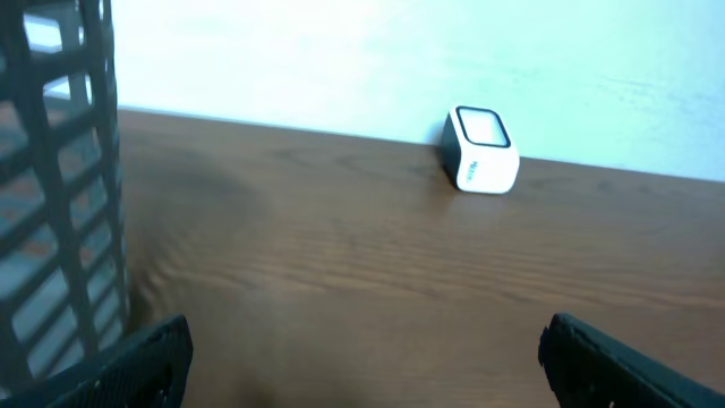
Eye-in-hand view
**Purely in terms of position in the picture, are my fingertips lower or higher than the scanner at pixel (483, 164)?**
lower

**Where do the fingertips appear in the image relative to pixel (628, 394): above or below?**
above

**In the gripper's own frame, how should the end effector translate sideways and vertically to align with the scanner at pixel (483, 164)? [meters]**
0.159 m right, then 0.098 m down

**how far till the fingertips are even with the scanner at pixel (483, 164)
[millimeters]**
397 mm

